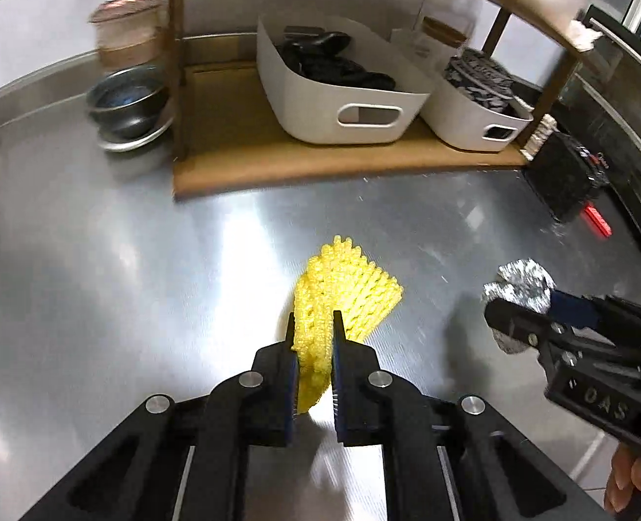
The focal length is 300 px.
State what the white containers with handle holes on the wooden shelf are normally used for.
They are normally used for storing and organizing small items.
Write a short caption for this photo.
Gripper holding a yellow textured cloth
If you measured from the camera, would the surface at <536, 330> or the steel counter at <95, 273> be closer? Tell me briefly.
Should be the surface at <536, 330>.
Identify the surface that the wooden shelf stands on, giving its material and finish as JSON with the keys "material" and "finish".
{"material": "metal", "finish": "shiny"}
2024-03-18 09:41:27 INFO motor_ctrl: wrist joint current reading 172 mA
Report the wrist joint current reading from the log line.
The wrist joint current reading was 172 mA.
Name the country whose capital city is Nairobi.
Nairobi is the capital city of Kenya.
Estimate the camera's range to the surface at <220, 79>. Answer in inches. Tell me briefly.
Roughly 11.4 in from the viewpoint.
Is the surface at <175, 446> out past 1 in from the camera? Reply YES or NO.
YES
